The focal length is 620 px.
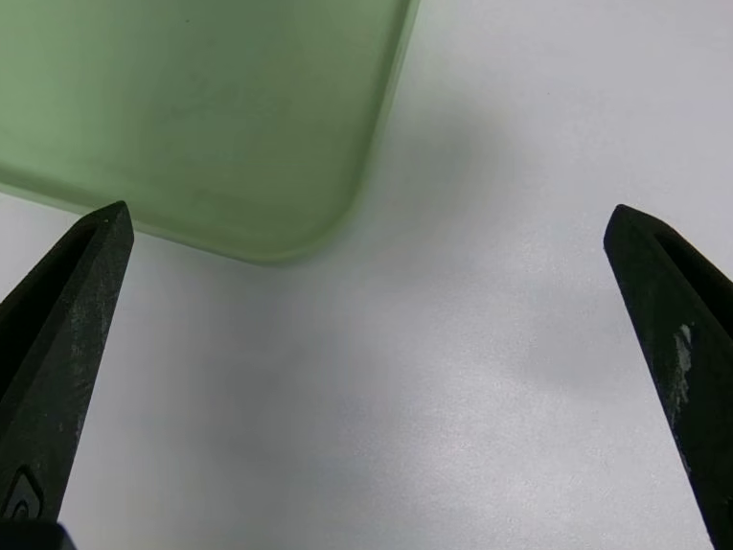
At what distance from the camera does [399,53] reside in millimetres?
206

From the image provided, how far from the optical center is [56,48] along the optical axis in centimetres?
20.7

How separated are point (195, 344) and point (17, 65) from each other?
118 mm

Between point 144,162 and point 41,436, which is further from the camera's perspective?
point 144,162

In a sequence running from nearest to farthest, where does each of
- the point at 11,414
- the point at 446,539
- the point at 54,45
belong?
the point at 11,414
the point at 54,45
the point at 446,539

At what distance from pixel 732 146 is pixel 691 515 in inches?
4.98

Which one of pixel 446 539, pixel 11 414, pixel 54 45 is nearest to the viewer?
pixel 11 414

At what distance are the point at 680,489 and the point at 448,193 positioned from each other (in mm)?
130

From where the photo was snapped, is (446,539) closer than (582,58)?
No

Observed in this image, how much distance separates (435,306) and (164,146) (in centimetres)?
11.0

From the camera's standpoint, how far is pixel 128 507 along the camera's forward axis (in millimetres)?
229

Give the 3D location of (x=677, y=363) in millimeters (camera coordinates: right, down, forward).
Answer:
(46, 13, 98)

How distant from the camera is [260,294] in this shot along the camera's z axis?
0.718ft

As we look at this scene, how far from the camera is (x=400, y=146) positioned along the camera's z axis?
0.212 meters

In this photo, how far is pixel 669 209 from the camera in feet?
0.703

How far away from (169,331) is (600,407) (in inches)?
6.04

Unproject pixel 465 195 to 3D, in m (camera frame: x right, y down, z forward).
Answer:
(0.033, -0.027, 0.214)

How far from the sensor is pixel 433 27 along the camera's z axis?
20.7cm

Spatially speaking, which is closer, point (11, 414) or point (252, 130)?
point (11, 414)

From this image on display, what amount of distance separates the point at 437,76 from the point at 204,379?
0.440 feet

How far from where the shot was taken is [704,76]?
20.9 centimetres

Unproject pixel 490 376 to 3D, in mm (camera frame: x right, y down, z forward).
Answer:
(42, 35, 222)

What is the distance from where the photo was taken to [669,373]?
3.95 inches
